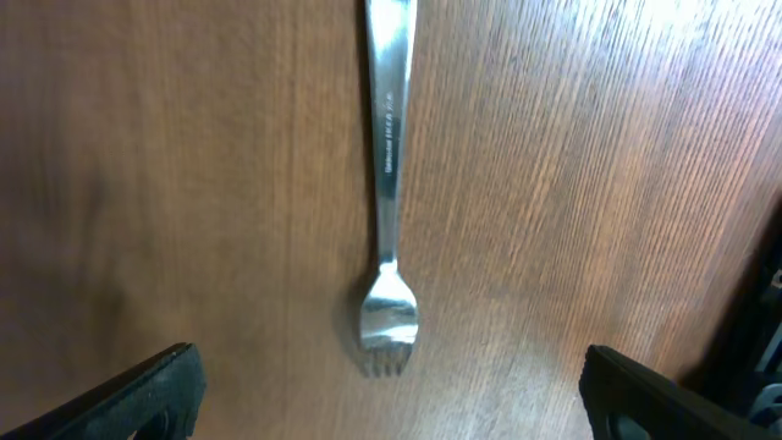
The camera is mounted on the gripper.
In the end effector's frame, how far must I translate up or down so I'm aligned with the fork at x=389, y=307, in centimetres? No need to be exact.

5 centimetres down

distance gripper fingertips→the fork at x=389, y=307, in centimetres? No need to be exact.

approximately 9 centimetres

